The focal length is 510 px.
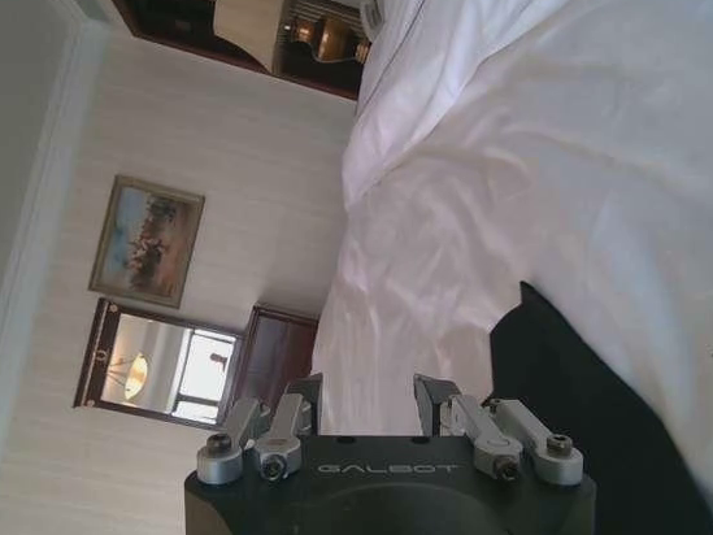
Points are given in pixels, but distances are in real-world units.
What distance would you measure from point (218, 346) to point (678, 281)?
3.378 m

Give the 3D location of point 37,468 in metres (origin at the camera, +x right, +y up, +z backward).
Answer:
(-2.086, -1.313, -3.239)

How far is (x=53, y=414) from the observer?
3260 millimetres

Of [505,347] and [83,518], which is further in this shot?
[83,518]

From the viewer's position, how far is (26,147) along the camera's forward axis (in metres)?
3.081

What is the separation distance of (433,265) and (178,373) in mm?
3111

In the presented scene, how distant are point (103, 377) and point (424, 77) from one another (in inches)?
127.06

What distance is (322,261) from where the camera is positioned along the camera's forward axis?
3.541m

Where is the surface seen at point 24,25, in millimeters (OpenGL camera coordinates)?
(-1843, 1344, -2784)

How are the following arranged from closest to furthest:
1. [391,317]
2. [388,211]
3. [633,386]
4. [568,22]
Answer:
[633,386] → [568,22] → [391,317] → [388,211]

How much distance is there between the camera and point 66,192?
3285mm

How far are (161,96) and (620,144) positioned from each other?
357.4 centimetres

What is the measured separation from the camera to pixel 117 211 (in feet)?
10.915

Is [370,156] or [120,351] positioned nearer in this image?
[370,156]

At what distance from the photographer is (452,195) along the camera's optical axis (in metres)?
0.577

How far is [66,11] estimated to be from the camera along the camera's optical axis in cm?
309.6

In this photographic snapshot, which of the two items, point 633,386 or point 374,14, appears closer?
point 633,386

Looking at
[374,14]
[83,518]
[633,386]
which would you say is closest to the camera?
[633,386]

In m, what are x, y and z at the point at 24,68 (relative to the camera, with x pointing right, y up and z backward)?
(-1.904, 1.143, -2.872)

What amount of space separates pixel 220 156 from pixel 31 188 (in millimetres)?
1204

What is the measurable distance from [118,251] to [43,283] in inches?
20.51

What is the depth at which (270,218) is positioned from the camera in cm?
348.9

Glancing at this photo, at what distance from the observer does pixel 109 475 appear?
130.15 inches
